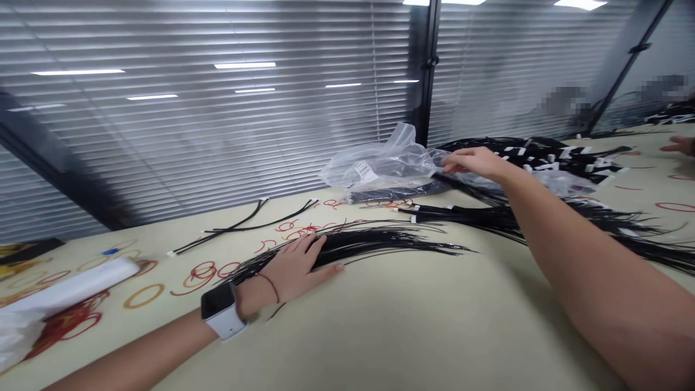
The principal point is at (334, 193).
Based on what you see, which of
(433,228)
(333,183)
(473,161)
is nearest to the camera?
(473,161)

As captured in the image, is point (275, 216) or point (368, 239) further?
point (275, 216)

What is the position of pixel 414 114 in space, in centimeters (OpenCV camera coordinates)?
(28.2, -37.0, 60.0)

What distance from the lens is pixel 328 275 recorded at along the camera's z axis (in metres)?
0.240

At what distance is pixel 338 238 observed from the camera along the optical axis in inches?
12.45

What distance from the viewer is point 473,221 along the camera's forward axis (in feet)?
1.043

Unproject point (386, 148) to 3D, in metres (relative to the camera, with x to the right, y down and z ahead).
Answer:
(0.132, -0.151, 0.428)

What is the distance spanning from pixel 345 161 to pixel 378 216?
249 mm

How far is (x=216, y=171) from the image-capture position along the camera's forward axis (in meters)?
0.550

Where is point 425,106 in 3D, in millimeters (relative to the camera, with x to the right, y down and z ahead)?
(306, -391, 572)

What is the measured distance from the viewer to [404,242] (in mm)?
285

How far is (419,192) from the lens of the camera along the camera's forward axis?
0.434 meters

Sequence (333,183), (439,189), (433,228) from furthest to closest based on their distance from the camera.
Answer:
(333,183) → (439,189) → (433,228)

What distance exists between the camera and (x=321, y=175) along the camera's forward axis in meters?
0.509

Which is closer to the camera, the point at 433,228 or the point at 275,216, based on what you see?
the point at 433,228

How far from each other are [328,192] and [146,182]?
0.542 meters

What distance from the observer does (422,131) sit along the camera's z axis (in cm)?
62.7

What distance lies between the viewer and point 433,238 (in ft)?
0.950

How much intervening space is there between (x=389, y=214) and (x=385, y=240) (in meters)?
0.105

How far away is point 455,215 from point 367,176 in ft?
0.736

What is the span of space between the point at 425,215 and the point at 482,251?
11.9 cm

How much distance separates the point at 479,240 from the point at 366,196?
0.254 metres
